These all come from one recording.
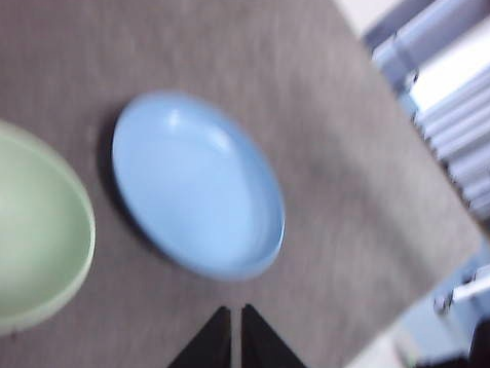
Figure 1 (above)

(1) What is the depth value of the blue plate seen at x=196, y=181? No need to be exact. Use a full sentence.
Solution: The camera depth at the blue plate seen at x=196, y=181 is 471 millimeters.
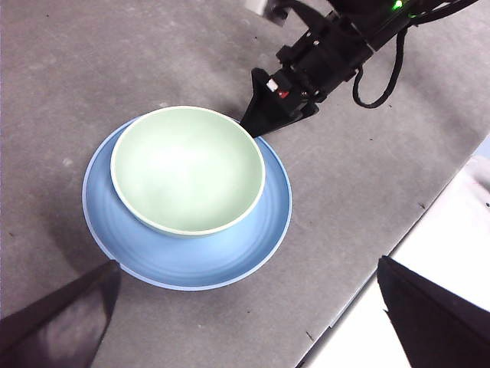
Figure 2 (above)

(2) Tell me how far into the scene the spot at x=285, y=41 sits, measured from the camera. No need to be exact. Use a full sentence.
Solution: The estimated depth of the spot at x=285, y=41 from the camera is 526 millimeters.
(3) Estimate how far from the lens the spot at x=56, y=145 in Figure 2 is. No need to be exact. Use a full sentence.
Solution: The spot at x=56, y=145 in Figure 2 is at a depth of 357 millimeters.
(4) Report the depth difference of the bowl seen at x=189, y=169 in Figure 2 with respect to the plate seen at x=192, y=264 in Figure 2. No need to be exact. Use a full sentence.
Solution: The range offset of the bowl seen at x=189, y=169 in Figure 2 beyond the plate seen at x=192, y=264 in Figure 2 is 51 millimeters.
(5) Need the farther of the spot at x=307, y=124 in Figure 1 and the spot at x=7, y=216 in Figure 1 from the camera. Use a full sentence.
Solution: Between the spot at x=307, y=124 in Figure 1 and the spot at x=7, y=216 in Figure 1, the more distant from the lens is the spot at x=307, y=124 in Figure 1.
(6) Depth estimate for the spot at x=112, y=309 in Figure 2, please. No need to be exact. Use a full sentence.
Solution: Looking through the camera, the spot at x=112, y=309 in Figure 2 is about 116 millimeters away.
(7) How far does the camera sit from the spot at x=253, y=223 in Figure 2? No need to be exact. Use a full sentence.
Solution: The spot at x=253, y=223 in Figure 2 sits 356 millimeters from the camera.
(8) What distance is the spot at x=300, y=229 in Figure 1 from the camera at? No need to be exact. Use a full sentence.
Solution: The range from the camera to the spot at x=300, y=229 in Figure 1 is 554 millimeters.
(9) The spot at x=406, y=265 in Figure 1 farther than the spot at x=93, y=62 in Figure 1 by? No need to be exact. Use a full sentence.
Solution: The front-to-back separation from the spot at x=93, y=62 in Figure 1 back to the spot at x=406, y=265 in Figure 1 is 217 millimeters.
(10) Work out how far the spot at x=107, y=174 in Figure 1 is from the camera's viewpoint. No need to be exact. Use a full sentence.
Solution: The spot at x=107, y=174 in Figure 1 lies at roughly 404 millimeters from the camera.
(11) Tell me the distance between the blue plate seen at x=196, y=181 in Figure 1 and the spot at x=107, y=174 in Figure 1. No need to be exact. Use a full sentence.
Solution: Measured in 3D, the distance from the blue plate seen at x=196, y=181 in Figure 1 to the spot at x=107, y=174 in Figure 1 is 97 millimeters.
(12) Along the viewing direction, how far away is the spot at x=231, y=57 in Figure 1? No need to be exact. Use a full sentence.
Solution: The range from the camera to the spot at x=231, y=57 in Figure 1 is 648 millimeters.
